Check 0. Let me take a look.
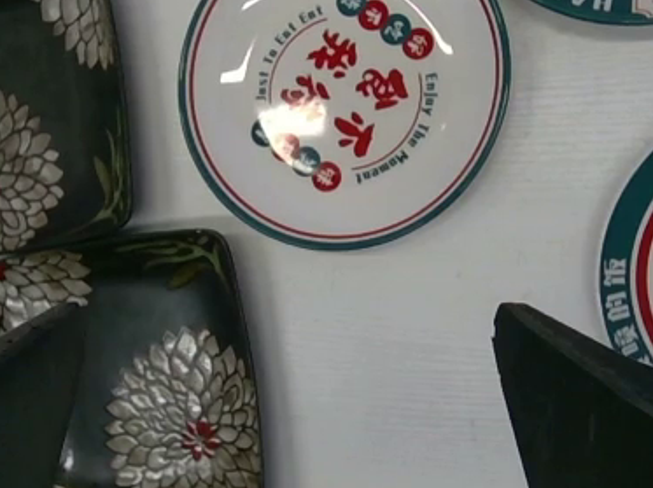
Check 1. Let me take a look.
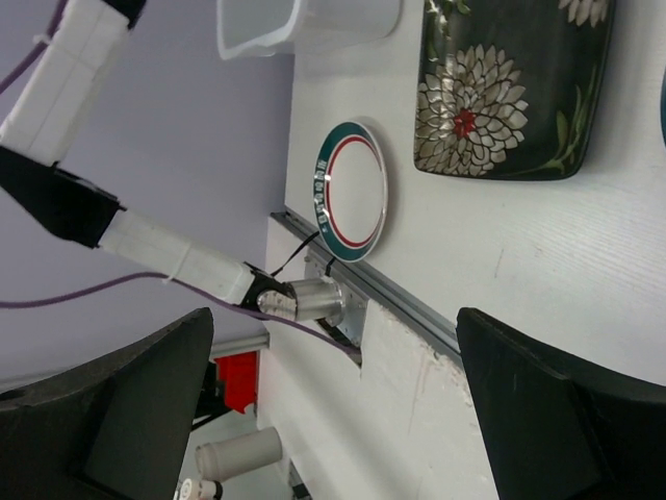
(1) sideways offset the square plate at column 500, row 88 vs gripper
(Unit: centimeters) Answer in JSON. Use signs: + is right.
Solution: {"right_cm": 14.9}
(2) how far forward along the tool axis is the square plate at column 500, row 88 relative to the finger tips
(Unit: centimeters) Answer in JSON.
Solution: {"result_cm": 26.8}
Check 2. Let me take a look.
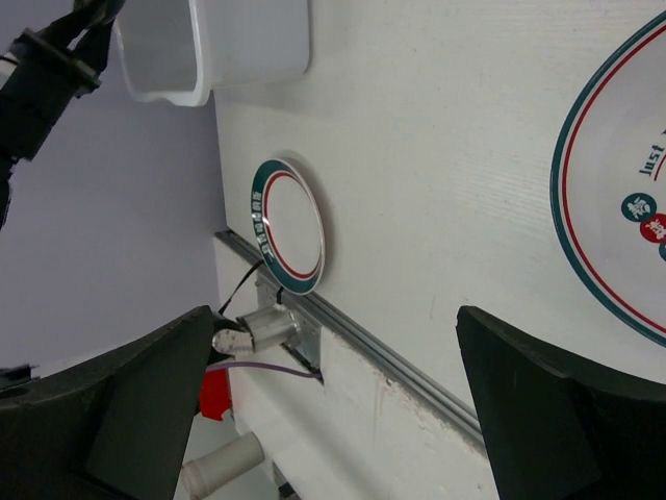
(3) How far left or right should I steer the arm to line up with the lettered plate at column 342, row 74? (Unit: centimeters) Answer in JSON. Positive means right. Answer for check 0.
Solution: {"right_cm": 3.4}
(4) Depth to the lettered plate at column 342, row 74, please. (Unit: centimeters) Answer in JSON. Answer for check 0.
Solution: {"result_cm": 41.6}
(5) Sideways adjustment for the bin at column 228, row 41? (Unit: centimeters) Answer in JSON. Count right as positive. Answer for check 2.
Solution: {"right_cm": -10.1}
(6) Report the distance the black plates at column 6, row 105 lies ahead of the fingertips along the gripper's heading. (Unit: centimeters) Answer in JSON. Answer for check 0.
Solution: {"result_cm": 30.3}
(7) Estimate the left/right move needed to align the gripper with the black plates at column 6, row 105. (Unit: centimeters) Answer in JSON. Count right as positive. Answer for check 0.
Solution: {"right_cm": -20.0}
